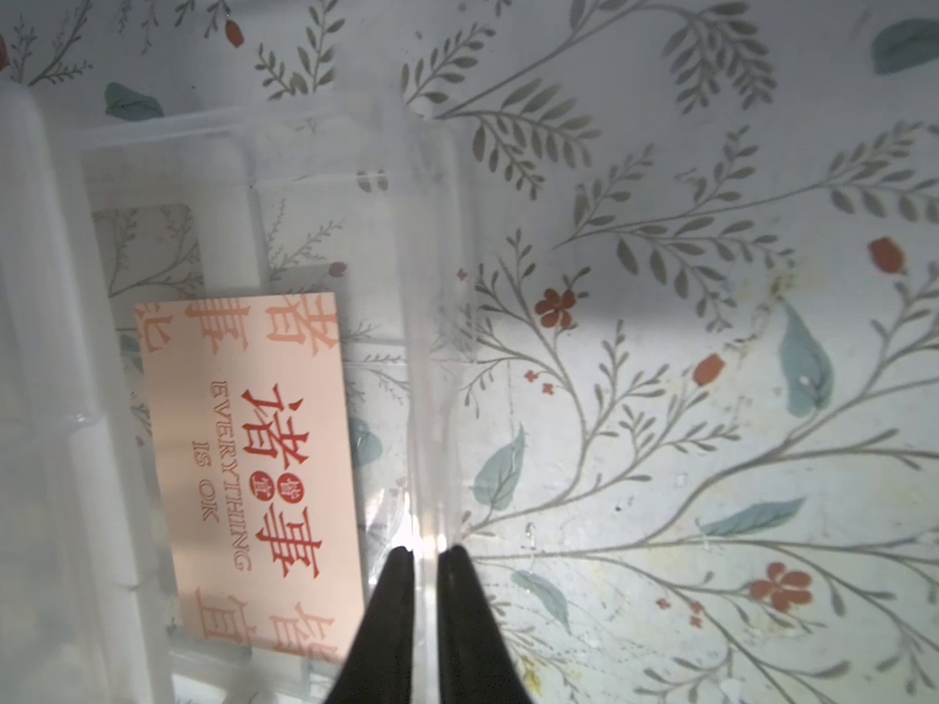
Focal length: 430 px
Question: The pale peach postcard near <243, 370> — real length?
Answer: 14.3 cm

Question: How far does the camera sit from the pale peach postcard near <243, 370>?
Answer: 16.8 cm

